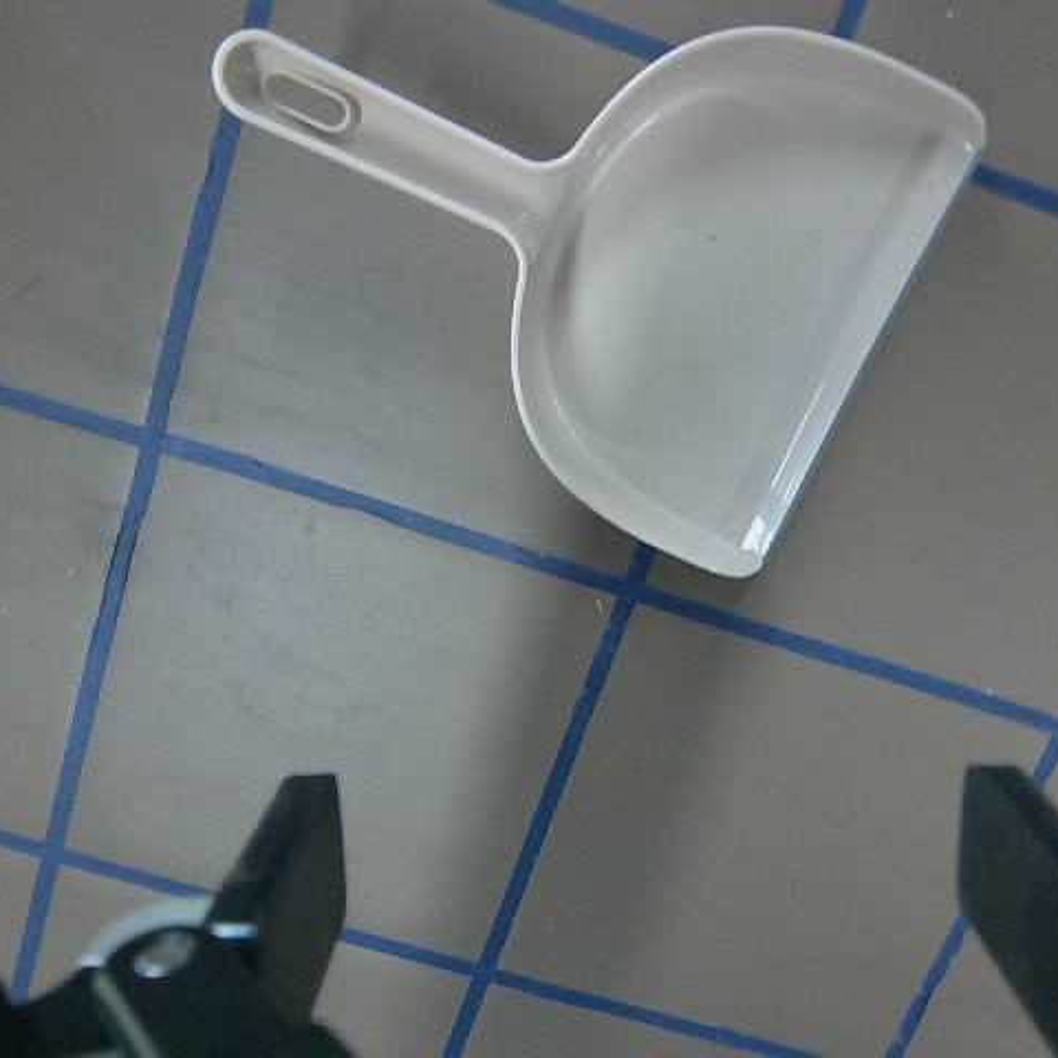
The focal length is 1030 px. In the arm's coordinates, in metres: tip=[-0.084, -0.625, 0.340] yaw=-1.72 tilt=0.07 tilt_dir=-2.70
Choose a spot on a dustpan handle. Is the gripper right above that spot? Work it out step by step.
Dustpan handle: at (276, 87)
Spot straight below the gripper: (589, 424)
Gap right in the picture: about -0.122 m
Gap up in the picture: about 0.144 m
Picture right, in the arm's axes = (cos(yaw), sin(yaw)) = (cos(-1.72), sin(-1.72)) = (-0.149, -0.989)
Picture up, in the arm's axes = (-sin(yaw), cos(yaw)) = (0.989, -0.149)
Move = gap right * picture right + gap up * picture up = -0.122 * (-0.149, -0.989) + 0.144 * (0.989, -0.149) = (0.161, 0.099) m
New position = tip + move = (-0.084, -0.625) + (0.161, 0.099) = (0.077, -0.526) m
Length of the move = sqrt(0.161^2 + 0.099^2) = 0.189 m
Lined up (within 0.02 m)? 0.189 >= 0.02, so no
